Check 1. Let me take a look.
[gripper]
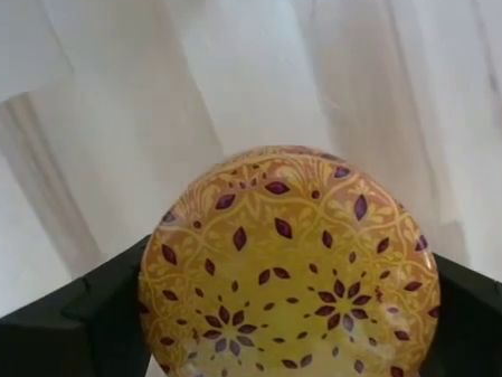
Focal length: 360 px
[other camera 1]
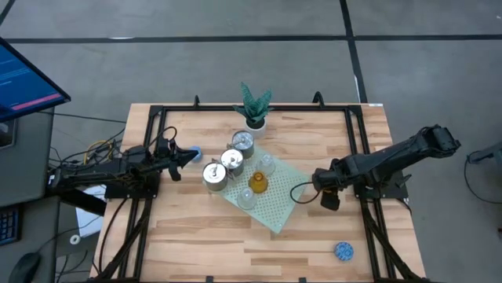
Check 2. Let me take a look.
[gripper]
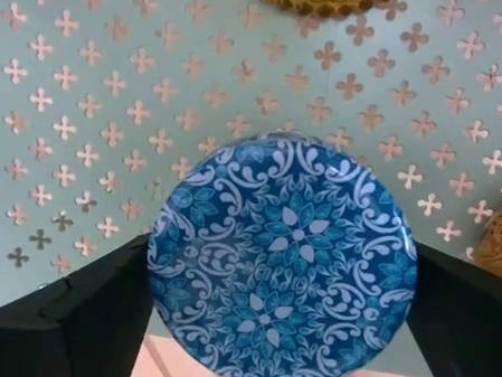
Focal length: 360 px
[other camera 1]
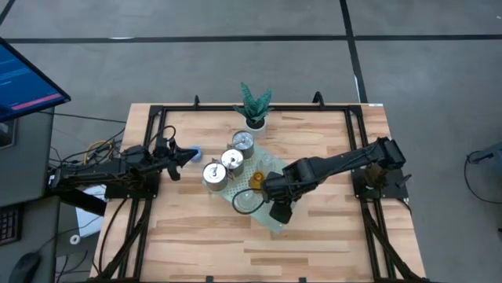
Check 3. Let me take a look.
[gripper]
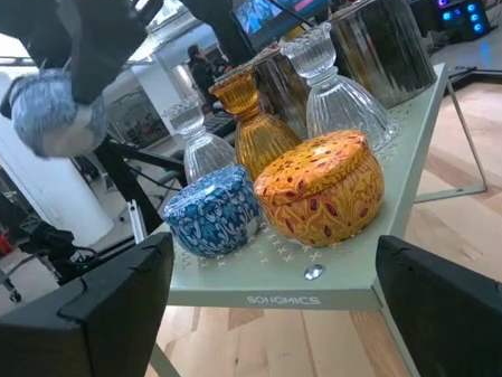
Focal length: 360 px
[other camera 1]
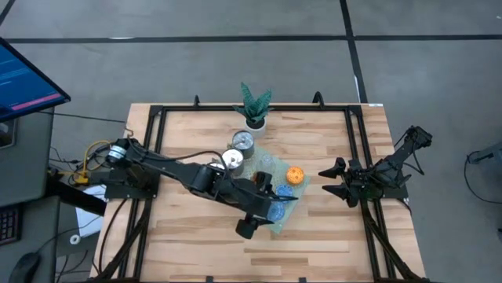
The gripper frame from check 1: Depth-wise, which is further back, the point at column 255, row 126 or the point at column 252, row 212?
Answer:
My answer is the point at column 255, row 126.
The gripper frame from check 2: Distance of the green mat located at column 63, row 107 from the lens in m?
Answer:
Roughly 0.140 meters.
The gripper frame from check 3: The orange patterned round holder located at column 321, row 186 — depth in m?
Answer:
Depth: 0.183 meters.
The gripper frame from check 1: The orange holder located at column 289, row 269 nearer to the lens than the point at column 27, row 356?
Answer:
No.
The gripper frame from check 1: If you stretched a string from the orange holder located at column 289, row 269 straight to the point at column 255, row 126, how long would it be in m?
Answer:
It comes to 0.089 meters.
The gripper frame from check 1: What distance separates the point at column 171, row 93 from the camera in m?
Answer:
Depth: 0.145 meters.
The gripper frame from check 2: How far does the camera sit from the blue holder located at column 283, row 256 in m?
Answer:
Estimated at 0.092 meters.
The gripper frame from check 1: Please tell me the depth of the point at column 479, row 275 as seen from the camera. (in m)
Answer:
I'd estimate 0.080 meters.
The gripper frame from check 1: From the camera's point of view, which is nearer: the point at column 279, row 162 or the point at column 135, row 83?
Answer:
It's the point at column 279, row 162.
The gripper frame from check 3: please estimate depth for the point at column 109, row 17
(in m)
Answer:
0.282 meters or so.
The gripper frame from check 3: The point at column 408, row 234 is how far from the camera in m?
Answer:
0.409 meters.
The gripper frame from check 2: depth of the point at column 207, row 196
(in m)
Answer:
Depth: 0.089 meters.
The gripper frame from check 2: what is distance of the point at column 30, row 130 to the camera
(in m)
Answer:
It's roughly 0.143 meters from the lens.
